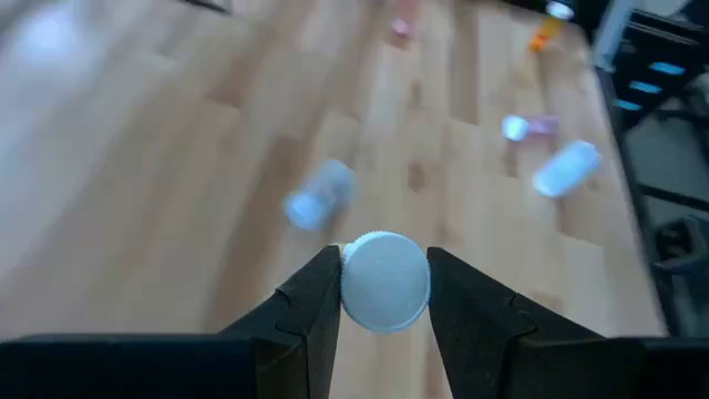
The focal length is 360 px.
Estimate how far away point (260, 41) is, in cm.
43.2
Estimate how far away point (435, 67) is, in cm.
46.9
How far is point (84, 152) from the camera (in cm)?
31.4
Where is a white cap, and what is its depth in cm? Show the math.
Pixel: (384, 284)
Edge pixels: (386, 232), (386, 331)
Span in pixels = 331 - 232 = 99 px
Actual span ≈ 2.5 cm
Depth = focal length × actual span / span in pixels = 360 × 2.5 / 99 = 9.1 cm
